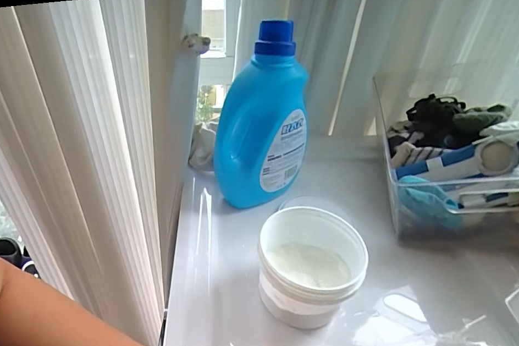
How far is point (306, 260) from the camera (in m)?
0.389
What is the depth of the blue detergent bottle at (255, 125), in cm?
54.8
